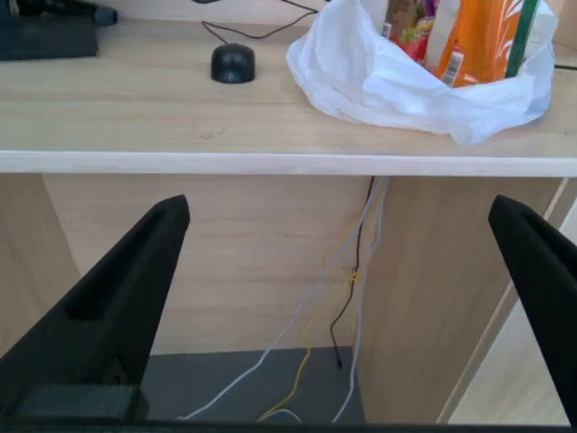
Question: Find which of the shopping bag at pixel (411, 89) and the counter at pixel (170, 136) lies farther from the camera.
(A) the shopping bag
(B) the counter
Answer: B

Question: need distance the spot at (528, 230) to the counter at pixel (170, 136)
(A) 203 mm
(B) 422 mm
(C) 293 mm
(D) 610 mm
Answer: C

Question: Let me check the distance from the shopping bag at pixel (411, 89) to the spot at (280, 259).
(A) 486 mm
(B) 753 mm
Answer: B

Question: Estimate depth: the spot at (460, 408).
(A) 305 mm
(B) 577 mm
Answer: B

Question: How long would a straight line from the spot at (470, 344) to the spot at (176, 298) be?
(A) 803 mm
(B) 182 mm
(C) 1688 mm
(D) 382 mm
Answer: A

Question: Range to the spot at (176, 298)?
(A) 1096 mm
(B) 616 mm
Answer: A

